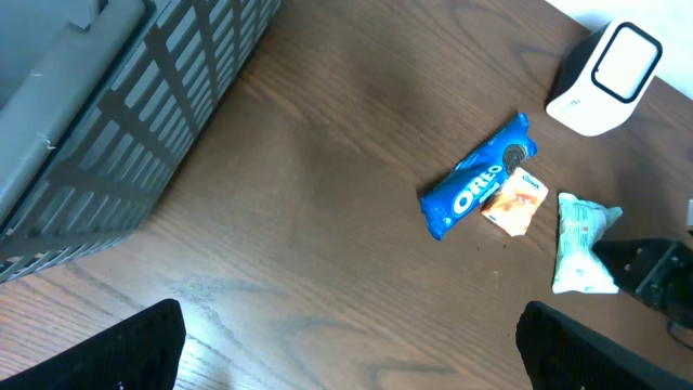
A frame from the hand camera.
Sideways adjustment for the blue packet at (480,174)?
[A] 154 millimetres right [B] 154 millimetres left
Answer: A
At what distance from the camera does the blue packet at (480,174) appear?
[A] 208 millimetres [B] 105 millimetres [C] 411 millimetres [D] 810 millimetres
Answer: C
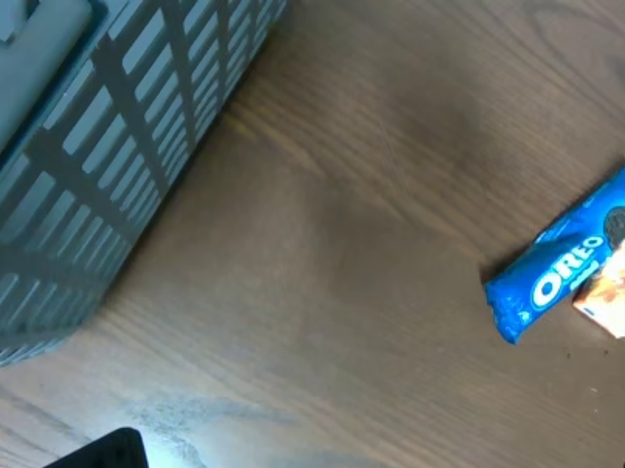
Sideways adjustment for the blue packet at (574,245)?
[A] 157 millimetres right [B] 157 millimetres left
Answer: A
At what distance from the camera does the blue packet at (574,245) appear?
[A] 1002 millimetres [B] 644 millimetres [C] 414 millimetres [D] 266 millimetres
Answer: C
